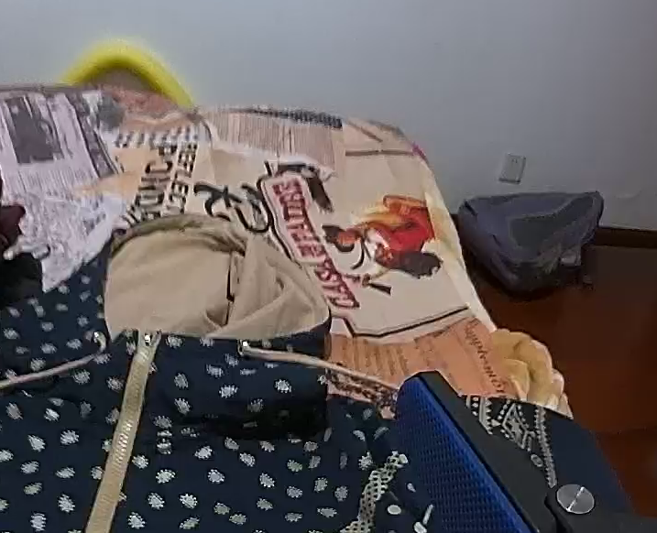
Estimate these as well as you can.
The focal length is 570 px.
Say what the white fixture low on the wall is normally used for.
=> It looks like a wall outlet, which is normally used for plugging in electrical devices.
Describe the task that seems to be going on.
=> The gripper seems to be handling or arranging a hooded jacket laid out on a bed.
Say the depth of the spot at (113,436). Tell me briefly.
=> 0.36 meters, roughly.
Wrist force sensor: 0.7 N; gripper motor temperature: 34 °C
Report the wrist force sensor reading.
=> The wrist force sensor reads 0.7 N.
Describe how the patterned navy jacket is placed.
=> Spread out flat on the bed
